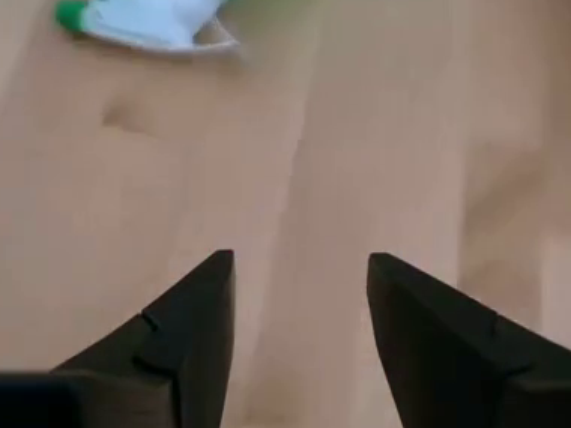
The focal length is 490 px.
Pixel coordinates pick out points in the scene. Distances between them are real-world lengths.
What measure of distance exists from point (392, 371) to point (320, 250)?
0.15 meters

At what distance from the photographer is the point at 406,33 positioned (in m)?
0.29

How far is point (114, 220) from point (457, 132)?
0.20m

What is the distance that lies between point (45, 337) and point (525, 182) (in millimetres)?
265

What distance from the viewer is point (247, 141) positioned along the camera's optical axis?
0.826ft

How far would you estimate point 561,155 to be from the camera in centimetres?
29.6

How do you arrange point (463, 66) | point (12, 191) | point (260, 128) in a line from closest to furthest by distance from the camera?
point (12, 191)
point (260, 128)
point (463, 66)

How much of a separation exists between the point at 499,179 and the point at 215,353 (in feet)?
0.80

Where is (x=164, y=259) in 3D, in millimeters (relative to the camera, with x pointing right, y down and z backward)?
(-58, 21, -227)

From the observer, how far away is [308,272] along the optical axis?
242mm

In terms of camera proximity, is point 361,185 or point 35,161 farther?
point 361,185

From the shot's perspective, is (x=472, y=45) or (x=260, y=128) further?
(x=472, y=45)

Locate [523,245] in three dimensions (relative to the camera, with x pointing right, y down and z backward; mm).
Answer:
(131, 17, -274)

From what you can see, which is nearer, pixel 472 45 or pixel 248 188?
pixel 248 188

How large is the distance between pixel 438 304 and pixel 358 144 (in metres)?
0.20

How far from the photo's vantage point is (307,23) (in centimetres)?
27.9

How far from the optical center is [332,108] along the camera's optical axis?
268 mm

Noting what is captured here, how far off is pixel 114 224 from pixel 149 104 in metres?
0.07

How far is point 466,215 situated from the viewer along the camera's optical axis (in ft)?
0.89

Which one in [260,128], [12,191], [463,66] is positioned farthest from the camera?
[463,66]

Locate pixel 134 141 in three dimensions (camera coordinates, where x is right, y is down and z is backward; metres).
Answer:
(-0.076, -0.036, -0.238)

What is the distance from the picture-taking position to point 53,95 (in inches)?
9.21

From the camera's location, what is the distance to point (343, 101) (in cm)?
27.1
